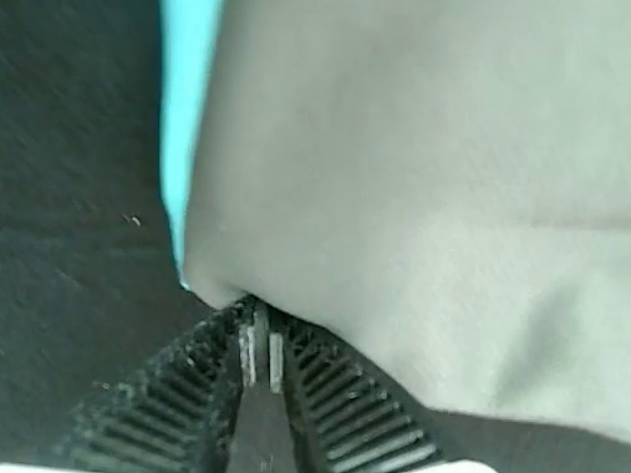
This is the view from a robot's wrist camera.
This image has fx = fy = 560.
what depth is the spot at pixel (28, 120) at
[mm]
142 millimetres.
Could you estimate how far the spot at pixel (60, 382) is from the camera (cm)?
17.4 centimetres.
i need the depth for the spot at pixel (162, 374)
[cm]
11.6 centimetres.
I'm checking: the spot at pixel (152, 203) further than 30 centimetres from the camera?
No.
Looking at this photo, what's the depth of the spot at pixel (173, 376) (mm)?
115 millimetres.
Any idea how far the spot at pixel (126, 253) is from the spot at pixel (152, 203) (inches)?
0.7 inches.
